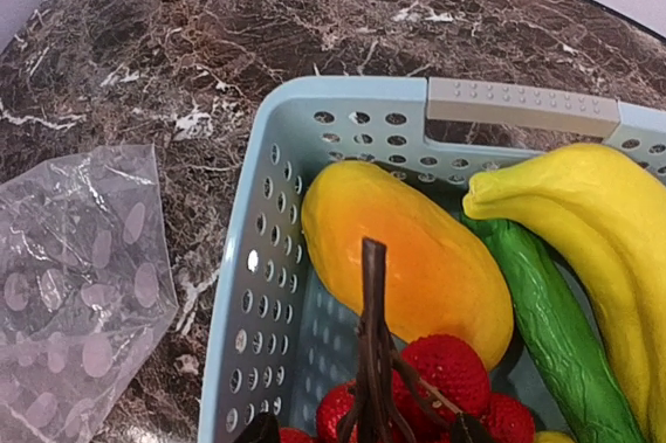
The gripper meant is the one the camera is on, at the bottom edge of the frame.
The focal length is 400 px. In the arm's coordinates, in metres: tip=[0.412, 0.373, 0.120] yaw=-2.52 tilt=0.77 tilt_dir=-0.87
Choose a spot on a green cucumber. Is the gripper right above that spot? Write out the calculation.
Green cucumber: pixel (565, 351)
Spot straight below the gripper: (369, 425)
Offset right in the picture ≈ 0.081 m
Offset up in the picture ≈ 0.018 m
Picture right, in the arm's axes = (cos(yaw), sin(yaw)) = (cos(-2.52), sin(-2.52)) = (-0.813, -0.582)
Picture up, in the arm's axes = (-sin(yaw), cos(yaw)) = (0.582, -0.813)
Move = offset right · picture right + offset up · picture up = 0.081 · (-0.813, -0.582) + 0.018 · (0.582, -0.813) = (-0.055, -0.062) m
Target = tip + move = (0.412, 0.373) + (-0.055, -0.062) = (0.357, 0.311) m
Distance to move = √((-0.055)² + (-0.062)²) = 0.083 m
Lined up (within 0.02 m)? 0.083 ≥ 0.02, so no
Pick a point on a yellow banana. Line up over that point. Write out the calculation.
Yellow banana: pixel (606, 214)
Spot straight below the gripper: (369, 425)
Offset right in the picture ≈ 0.094 m
Offset up in the picture ≈ 0.070 m
Picture right, in the arm's axes = (cos(yaw), sin(yaw)) = (cos(-2.52), sin(-2.52)) = (-0.813, -0.582)
Picture up, in the arm's axes = (-sin(yaw), cos(yaw)) = (0.582, -0.813)
Move = offset right · picture right + offset up · picture up = 0.094 · (-0.813, -0.582) + 0.070 · (0.582, -0.813) = (-0.036, -0.112) m
Target = tip + move = (0.412, 0.373) + (-0.036, -0.112) = (0.376, 0.261) m
Distance to move = √((-0.036)² + (-0.112)²) = 0.118 m
Lined up before the move (within 0.02 m)? 0.118 ≥ 0.02, so no
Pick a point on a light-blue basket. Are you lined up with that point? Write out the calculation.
Light-blue basket: pixel (282, 345)
Spot straight below the gripper: (369, 425)
Offset right in the picture ≈ -0.047 m
Offset up in the picture ≈ 0.026 m
Picture right, in the arm's axes = (cos(yaw), sin(yaw)) = (cos(-2.52), sin(-2.52)) = (-0.813, -0.582)
Picture up, in the arm's axes = (-sin(yaw), cos(yaw)) = (0.582, -0.813)
Move = offset right · picture right + offset up · picture up = -0.047 · (-0.813, -0.582) + 0.026 · (0.582, -0.813) = (0.053, 0.006) m
Target = tip + move = (0.412, 0.373) + (0.053, 0.006) = (0.465, 0.379) m
Distance to move = √(0.053² + 0.006²) = 0.053 m
Lined up (within 0.02 m)? 0.053 ≥ 0.02, so no
